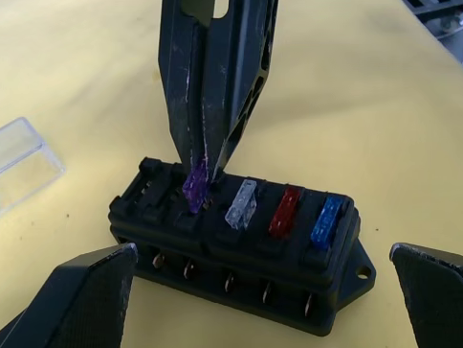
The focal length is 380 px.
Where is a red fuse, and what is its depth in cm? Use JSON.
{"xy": [280, 225], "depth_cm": 13.1}
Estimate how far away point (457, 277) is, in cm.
7.4
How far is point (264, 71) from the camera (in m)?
0.12
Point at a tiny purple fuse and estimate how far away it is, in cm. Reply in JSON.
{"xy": [195, 185], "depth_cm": 13.5}
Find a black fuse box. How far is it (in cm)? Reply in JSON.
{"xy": [293, 284], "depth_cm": 12.8}
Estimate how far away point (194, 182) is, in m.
0.14
